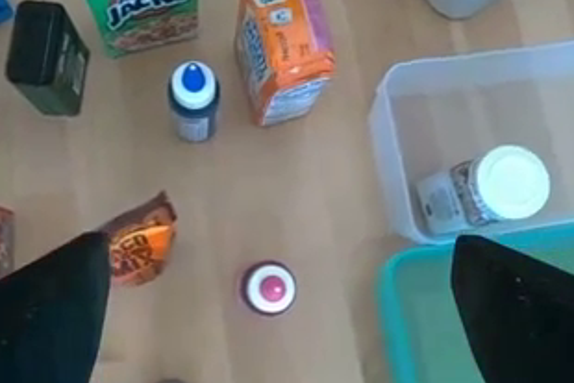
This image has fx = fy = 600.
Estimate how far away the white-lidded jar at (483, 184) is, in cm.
35.6
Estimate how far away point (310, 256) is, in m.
0.452
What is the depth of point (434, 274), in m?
0.453
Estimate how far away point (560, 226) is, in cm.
41.1
